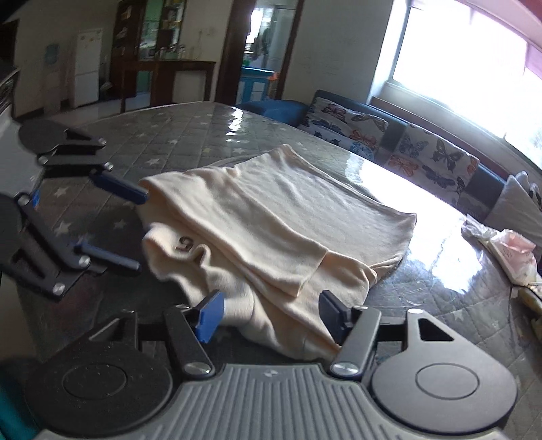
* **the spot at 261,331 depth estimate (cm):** 17.1
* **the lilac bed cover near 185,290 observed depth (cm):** Not found.
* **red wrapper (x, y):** Not in view.
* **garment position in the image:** 278,223
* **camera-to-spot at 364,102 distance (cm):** 176.8
